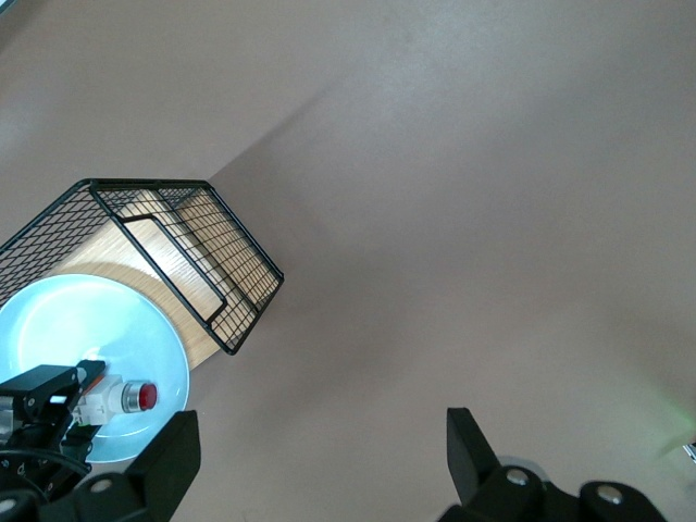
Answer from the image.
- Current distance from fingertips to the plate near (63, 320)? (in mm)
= 336
